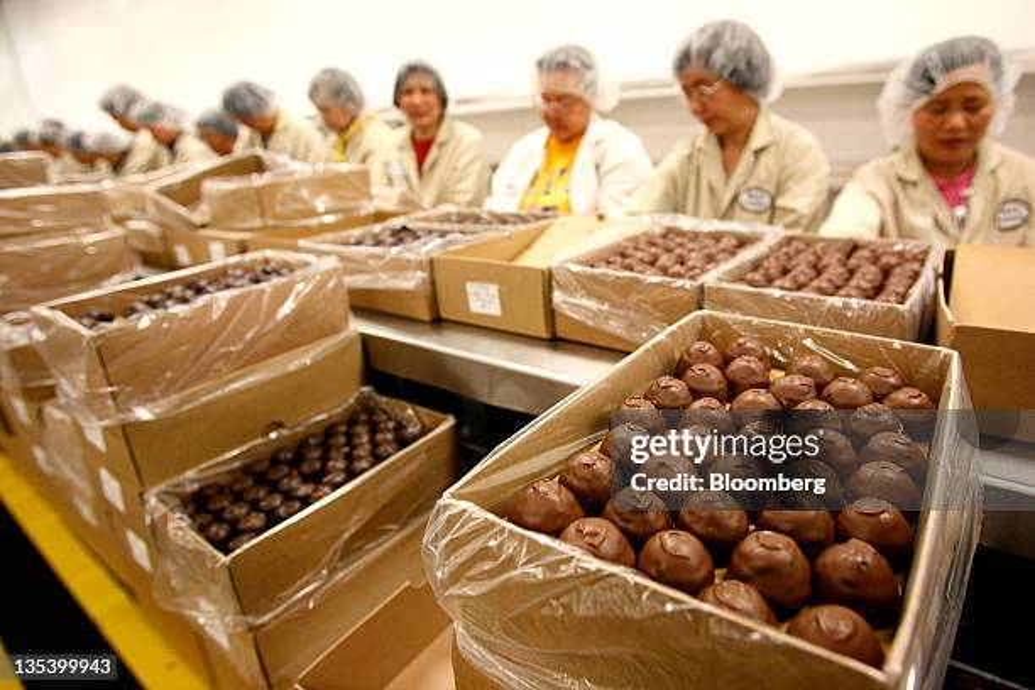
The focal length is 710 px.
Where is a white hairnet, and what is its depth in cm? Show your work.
Pixel: (944, 76)
Opposite edges: (878, 105), (1015, 65)
Span in the image = √((1015 - 878)² + (105 - 65)²) = 143 px
Physical span ≈ 26.5 cm
Distance from the camera = focal length × physical span / span in the image = 710 × 26.5 / 143 = 131.6 cm
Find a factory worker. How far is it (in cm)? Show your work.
Pixel: (738, 141)
Opposite edges: (706, 24), (760, 222)
Span in the image = √((760 - 706)² + (222 - 24)²) = 205 px
Physical span ≈ 45.6 cm
Distance from the camera = focal length × physical span / span in the image = 710 × 45.6 / 205 = 157.9 cm
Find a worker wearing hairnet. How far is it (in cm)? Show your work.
Pixel: (944, 156)
Opposite edges: (915, 239), (985, 39)
Span in the image = √((985 - 915)² + (239 - 39)²) = 212 px
Physical span ≈ 41.3 cm
Distance from the camera = focal length × physical span / span in the image = 710 × 41.3 / 212 = 138.3 cm
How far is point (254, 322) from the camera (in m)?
1.033
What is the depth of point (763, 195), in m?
1.595
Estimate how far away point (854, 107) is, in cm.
192.2
